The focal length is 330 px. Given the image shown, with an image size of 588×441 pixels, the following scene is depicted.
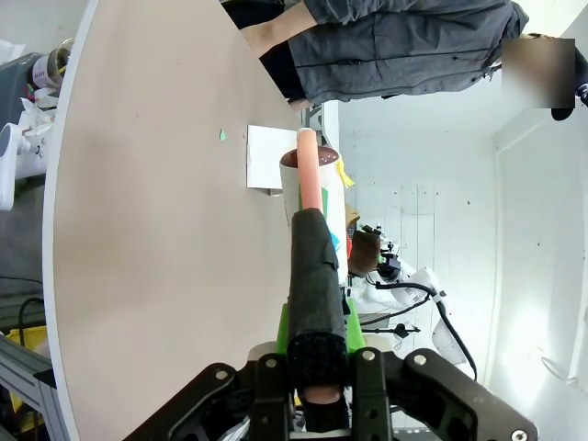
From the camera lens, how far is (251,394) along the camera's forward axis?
0.322 feet

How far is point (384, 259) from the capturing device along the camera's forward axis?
46.35 inches

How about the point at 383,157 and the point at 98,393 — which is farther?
the point at 383,157

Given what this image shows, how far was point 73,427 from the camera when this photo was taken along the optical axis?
173 mm

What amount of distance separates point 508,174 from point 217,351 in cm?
430.1

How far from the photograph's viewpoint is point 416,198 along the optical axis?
14.630 ft

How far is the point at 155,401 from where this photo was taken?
27.8cm

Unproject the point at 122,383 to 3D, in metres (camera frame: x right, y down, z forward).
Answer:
(-0.151, 0.124, 0.236)

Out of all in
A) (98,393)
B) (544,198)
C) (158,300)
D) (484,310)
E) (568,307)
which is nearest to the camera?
(98,393)

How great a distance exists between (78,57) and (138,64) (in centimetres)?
7.3

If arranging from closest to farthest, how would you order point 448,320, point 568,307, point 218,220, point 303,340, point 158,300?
1. point 303,340
2. point 158,300
3. point 218,220
4. point 448,320
5. point 568,307

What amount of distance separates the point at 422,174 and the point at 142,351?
4657mm

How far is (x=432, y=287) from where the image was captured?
1.245 m

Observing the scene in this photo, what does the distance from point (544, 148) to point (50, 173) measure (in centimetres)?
356.3

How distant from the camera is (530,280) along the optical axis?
287.7 centimetres

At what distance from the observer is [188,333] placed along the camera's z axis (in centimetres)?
35.0

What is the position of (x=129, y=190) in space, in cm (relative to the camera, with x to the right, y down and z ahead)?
(-14.5, -4.0, 25.3)

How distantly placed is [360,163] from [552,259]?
300.0 centimetres

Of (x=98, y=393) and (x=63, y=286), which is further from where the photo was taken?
(x=98, y=393)

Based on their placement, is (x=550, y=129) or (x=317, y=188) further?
(x=550, y=129)

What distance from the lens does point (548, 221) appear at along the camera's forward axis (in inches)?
98.70

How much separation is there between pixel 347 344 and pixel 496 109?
428.5cm

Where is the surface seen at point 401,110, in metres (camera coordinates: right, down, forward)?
(1.338, -1.679, 4.036)
